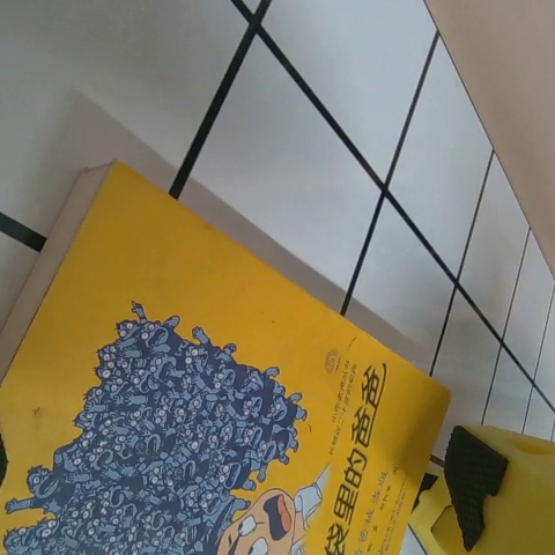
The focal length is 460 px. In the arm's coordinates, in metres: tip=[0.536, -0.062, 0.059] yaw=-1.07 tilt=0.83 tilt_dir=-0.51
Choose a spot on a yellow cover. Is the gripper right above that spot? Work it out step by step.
Yellow cover: pixel (228, 421)
Spot straight below the gripper: (141, 409)
Error right in the image ≈ 0.030 m
Error up in the image ≈ -0.010 m
Image right, in the arm's axes = (cos(yaw), sin(yaw)) = (cos(-1.07), sin(-1.07)) = (0.480, -0.877)
Image up, in the arm's axes = (-sin(yaw), cos(yaw)) = (0.877, 0.480)
Move = error right × image right + error up × image up = 0.030 × (0.480, -0.877) + (-0.010) × (0.877, 0.480) = (0.006, -0.031) m
New position = tip + move = (0.536, -0.062) + (0.006, -0.031) = (0.542, -0.093) m
Distance to move = √(0.006² + (-0.031)²) = 0.032 m
Lined up (within 0.02 m)? 0.032 ≥ 0.02, so no
